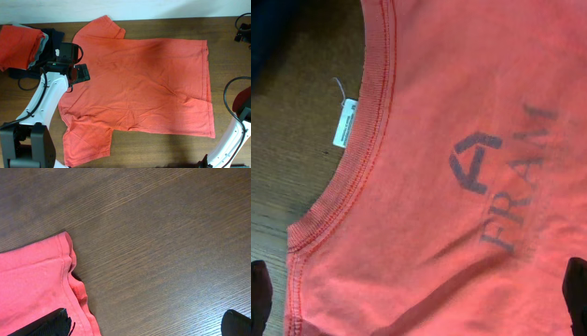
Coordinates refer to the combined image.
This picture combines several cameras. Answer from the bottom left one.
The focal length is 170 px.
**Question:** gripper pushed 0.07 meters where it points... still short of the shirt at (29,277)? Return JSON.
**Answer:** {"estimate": true}

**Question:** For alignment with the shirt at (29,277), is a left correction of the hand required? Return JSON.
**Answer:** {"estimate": true}

